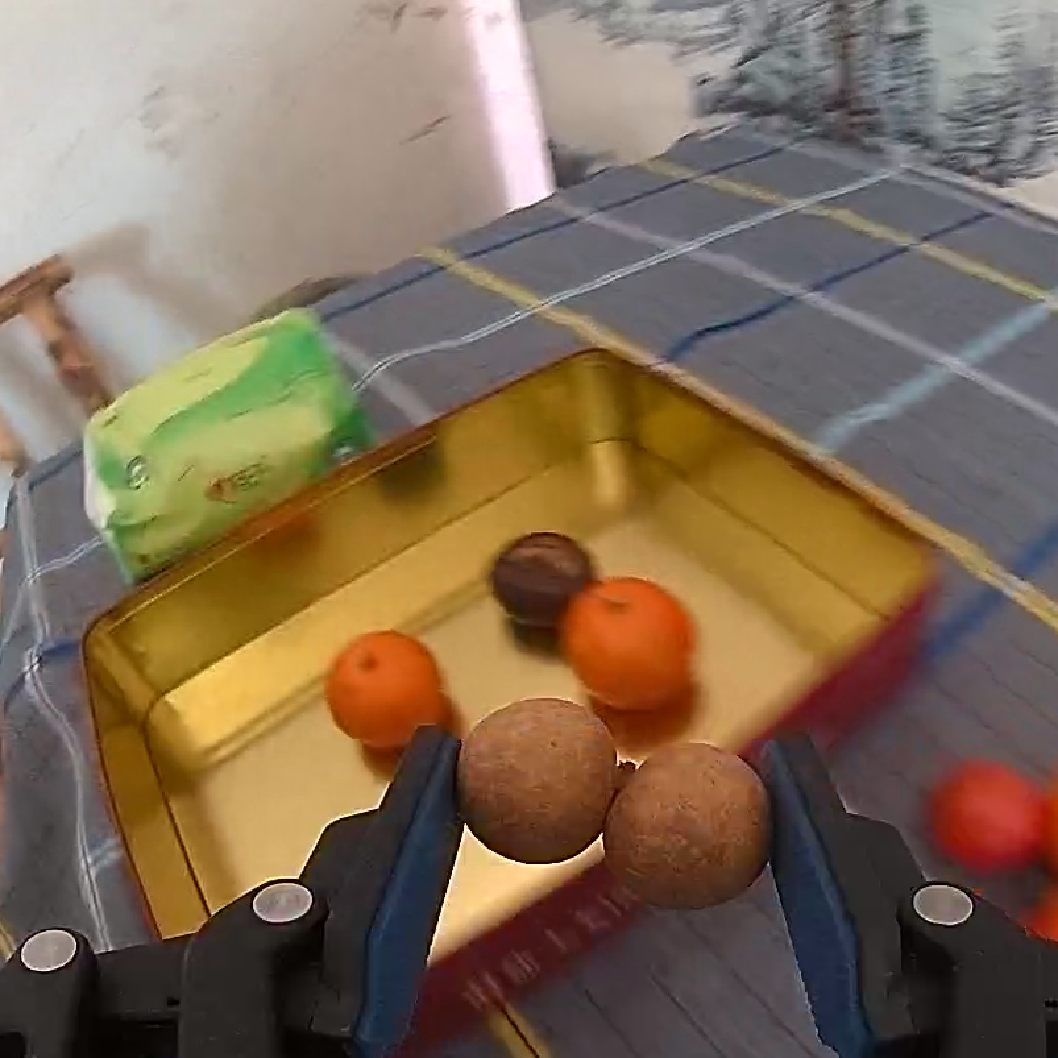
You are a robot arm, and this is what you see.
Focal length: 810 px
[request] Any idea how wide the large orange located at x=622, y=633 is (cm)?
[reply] 4.1 centimeters
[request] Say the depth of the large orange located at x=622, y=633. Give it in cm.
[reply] 23.7 centimeters
